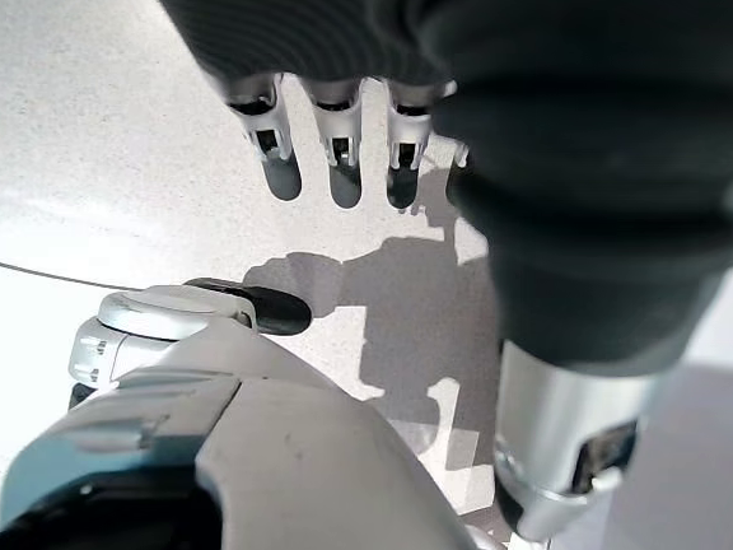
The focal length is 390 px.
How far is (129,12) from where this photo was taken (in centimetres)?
59.6

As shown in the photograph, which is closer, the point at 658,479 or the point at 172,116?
the point at 658,479

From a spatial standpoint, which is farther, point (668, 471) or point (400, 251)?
point (400, 251)

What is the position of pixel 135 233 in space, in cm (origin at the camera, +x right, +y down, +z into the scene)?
(-34.4, -6.0, 58.7)

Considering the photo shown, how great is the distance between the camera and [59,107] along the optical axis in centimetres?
56.6

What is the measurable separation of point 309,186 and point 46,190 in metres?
0.371

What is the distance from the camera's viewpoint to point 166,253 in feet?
1.962

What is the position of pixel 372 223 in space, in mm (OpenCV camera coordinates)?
(9, -92, 710)

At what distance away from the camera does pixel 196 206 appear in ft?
2.009

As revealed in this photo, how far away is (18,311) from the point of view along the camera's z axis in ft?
1.771

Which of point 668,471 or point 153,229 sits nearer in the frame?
point 668,471

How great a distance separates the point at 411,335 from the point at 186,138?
1.626ft

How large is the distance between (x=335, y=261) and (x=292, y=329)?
0.142 m

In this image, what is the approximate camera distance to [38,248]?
0.552 metres

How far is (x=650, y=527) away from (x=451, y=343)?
395mm

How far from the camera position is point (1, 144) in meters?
0.546

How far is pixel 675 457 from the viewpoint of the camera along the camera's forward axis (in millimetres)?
430

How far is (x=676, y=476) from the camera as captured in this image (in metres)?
0.422

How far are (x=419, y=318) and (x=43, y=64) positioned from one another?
681 mm

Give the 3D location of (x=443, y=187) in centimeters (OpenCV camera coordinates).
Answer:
(14.5, -16.3, 75.0)

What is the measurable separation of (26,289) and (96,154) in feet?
0.700
